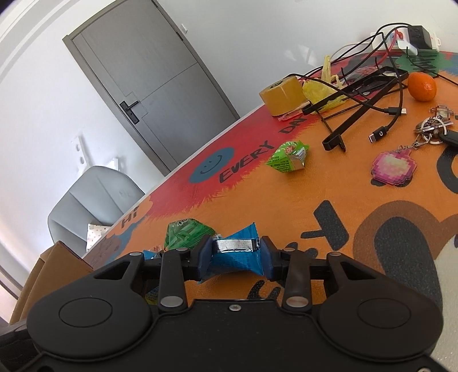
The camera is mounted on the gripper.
Please give distance of the yellow tape roll located at (283, 96) from the small green packet located at (288, 158).
A: 5.1 inches
B: 7.6 inches
Answer: B
The small green packet located at (288, 158) width?
A: 0.3 inches
B: 1.2 inches
C: 0.6 inches
Answer: B
I'm trying to figure out if the yellow tape roll or the small green packet located at (288, 158) is closer to the camera. Which?
A: the small green packet
B: the yellow tape roll
Answer: A
